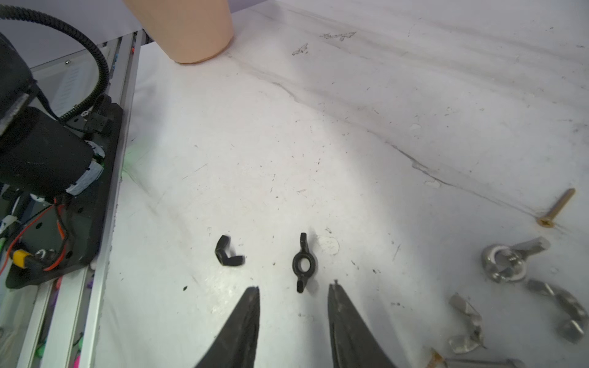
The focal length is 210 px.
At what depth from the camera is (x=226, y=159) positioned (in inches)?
8.14

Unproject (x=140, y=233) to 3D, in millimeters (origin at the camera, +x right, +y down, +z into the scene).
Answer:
(-131, 46, 181)

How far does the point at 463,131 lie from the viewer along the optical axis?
17.9cm

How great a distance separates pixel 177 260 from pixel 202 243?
2.2cm

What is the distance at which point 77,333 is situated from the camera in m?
0.153

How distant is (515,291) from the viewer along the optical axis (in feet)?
0.401

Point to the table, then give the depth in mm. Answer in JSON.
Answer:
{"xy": [350, 143], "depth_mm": 192}

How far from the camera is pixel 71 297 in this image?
0.167m

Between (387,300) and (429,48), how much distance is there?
257 mm

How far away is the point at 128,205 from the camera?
7.78 inches

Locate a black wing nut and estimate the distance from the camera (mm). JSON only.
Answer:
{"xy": [304, 262], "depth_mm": 148}

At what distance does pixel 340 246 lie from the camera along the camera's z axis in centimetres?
15.0

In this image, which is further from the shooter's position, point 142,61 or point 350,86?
point 142,61

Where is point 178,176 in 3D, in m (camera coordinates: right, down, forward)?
(-0.112, -0.001, 0.206)

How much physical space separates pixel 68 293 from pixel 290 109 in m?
0.247

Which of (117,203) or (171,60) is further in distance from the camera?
(171,60)

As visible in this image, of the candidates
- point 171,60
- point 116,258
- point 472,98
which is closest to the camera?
point 116,258

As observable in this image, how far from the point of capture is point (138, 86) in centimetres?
29.9

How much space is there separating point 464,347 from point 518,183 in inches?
4.56
